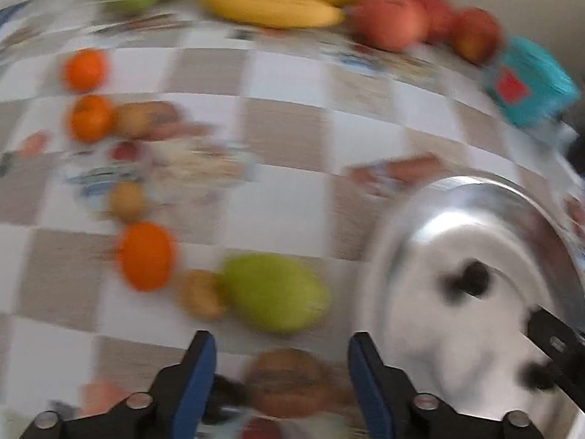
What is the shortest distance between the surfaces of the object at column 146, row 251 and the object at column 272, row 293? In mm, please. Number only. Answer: 26
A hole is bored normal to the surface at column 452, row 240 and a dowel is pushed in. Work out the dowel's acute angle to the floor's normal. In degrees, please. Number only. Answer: 8
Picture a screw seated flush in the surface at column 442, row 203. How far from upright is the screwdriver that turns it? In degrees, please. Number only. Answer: 57
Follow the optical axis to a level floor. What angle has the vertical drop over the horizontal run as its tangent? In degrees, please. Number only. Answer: 63
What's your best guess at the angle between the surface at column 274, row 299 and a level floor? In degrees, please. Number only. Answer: 20
